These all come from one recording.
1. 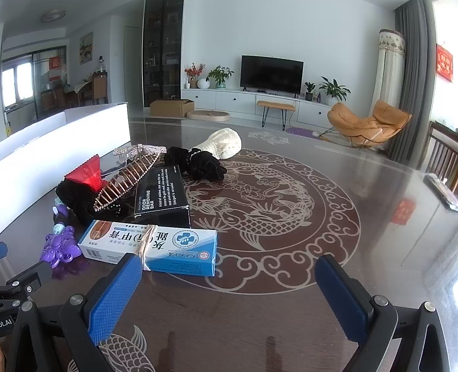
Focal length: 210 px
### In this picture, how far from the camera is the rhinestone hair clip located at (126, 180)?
24.0 centimeters

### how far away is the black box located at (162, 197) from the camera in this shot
22.2 centimeters

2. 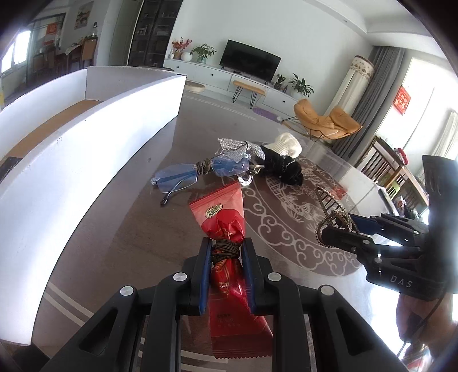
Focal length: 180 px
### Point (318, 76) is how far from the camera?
213.9 centimeters

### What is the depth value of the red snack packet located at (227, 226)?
11.8 centimeters

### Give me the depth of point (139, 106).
20.6 centimeters

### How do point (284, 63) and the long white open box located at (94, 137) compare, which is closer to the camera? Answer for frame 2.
the long white open box located at (94, 137)

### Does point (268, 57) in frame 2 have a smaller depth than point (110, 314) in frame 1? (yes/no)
no

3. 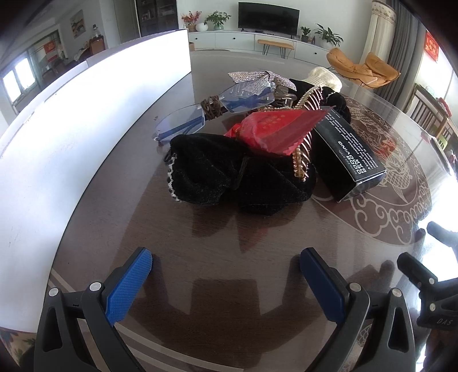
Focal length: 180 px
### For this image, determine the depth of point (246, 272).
11.9 centimeters

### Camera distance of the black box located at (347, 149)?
13.0 centimeters

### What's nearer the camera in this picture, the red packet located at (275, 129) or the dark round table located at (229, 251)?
the red packet

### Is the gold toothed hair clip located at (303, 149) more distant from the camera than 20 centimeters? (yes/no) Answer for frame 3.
no

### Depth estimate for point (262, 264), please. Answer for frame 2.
8.9 centimeters

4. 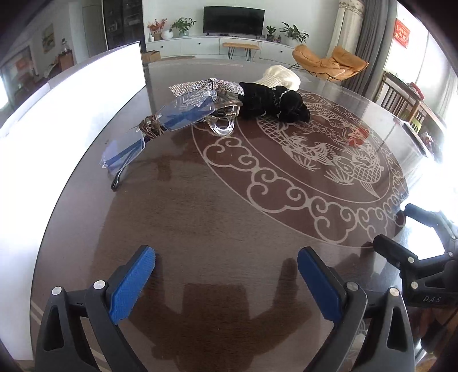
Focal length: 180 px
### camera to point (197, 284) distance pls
11.5 centimeters

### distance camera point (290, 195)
15.8 centimeters

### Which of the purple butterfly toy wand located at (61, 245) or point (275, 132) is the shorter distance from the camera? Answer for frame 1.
the purple butterfly toy wand located at (61, 245)

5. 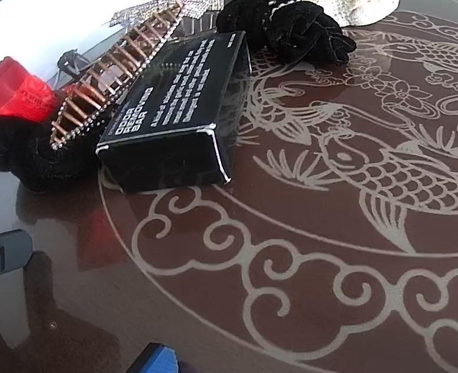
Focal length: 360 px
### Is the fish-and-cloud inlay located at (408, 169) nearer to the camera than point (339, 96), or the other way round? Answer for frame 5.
the fish-and-cloud inlay located at (408, 169)

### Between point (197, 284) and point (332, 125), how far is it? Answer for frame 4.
30.3 centimeters

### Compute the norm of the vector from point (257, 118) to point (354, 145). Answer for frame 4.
16.3 centimeters

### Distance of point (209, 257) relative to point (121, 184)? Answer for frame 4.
11.7 centimeters

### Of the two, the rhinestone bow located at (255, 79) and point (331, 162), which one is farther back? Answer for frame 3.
the rhinestone bow located at (255, 79)

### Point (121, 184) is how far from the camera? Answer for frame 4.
16.0 centimeters

